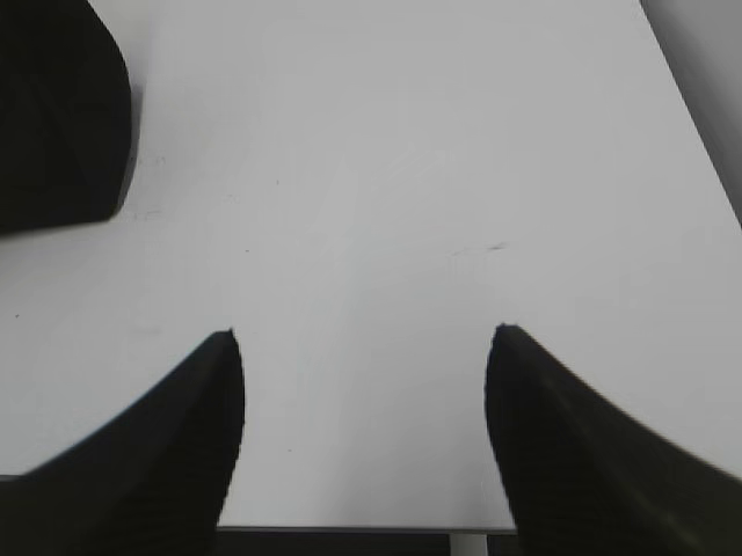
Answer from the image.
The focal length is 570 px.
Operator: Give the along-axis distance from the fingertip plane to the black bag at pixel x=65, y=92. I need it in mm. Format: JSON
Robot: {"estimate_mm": 285}
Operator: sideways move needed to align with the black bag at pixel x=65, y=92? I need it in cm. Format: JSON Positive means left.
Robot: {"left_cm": 18.9}
